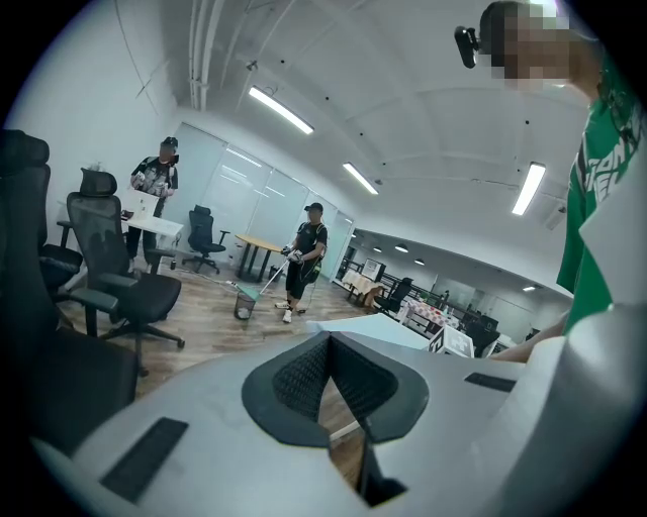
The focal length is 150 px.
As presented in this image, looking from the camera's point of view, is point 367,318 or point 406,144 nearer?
point 367,318

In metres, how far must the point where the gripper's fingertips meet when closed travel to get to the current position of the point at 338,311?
3.037

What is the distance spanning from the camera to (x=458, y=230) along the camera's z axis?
3.101m

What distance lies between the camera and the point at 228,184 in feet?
8.420

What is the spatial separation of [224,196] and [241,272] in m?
1.551

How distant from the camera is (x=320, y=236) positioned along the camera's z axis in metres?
1.978

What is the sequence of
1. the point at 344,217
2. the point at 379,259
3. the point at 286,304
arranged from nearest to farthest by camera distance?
the point at 286,304 < the point at 344,217 < the point at 379,259

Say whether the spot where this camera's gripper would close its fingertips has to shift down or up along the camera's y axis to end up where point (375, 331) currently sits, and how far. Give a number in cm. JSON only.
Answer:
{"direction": "down", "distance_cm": 39.0}

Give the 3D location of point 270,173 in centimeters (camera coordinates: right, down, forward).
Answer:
(-124.6, -188.9, 303.3)

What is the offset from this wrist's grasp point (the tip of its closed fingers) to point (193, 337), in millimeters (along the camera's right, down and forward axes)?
(-1114, 615, 836)

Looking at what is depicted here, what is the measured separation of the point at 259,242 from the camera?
2.706 metres

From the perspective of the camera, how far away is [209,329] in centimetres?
113.1

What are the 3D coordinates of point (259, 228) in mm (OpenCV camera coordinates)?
(-1507, -656, 3234)

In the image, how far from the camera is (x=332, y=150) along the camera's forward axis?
3483 mm

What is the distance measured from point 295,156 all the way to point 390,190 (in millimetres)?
3111

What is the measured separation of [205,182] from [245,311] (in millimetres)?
2550

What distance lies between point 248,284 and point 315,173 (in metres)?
3.187

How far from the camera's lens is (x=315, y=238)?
1994 millimetres

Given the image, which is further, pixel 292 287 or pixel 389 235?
pixel 389 235

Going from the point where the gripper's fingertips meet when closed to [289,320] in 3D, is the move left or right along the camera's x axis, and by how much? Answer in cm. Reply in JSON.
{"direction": "left", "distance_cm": 49.2}

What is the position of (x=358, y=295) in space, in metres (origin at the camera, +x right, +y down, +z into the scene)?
(0.785, 0.927, 3.656)

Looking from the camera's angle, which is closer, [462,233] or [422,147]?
[422,147]

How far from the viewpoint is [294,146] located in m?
3.159

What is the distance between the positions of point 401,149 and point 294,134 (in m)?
2.504

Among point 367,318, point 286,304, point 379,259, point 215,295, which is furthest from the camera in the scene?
point 379,259

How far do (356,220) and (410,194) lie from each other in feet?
6.497

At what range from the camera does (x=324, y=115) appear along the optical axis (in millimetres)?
2329
